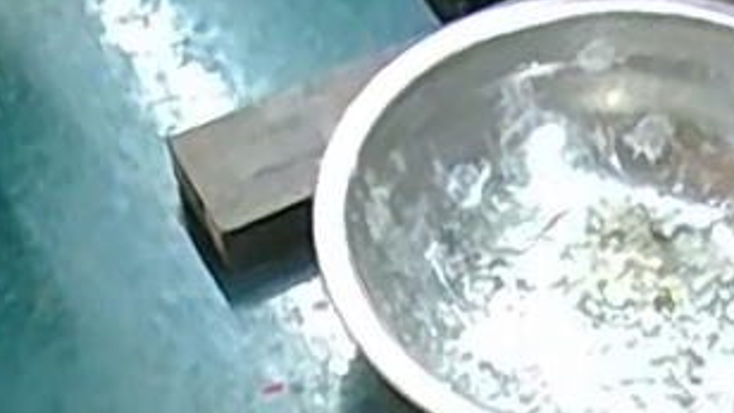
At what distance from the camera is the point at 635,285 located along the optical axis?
350mm

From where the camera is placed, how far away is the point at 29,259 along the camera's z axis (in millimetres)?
370

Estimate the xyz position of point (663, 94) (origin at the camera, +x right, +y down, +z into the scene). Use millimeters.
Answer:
(71, -27, 365)

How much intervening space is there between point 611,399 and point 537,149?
0.219ft

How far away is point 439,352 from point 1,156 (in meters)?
0.13

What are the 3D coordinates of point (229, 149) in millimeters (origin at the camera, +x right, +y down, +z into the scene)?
(-33, -14, 370)

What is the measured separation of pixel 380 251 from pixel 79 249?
0.08 m

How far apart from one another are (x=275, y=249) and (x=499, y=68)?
68 mm

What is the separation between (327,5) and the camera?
1.379ft

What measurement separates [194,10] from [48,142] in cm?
5.7

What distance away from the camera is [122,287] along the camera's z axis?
1.194 ft

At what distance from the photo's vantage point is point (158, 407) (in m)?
0.34

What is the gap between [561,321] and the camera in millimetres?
346

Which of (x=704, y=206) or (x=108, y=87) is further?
(x=108, y=87)

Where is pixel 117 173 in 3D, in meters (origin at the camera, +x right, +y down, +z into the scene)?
(-0.063, -0.008, 0.386)

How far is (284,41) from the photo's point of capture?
0.41m

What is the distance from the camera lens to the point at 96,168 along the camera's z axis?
38.9 cm

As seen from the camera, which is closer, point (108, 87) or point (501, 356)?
point (501, 356)

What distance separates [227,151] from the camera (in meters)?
0.37

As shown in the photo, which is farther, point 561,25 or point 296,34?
point 296,34

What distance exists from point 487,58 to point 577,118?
0.092 ft
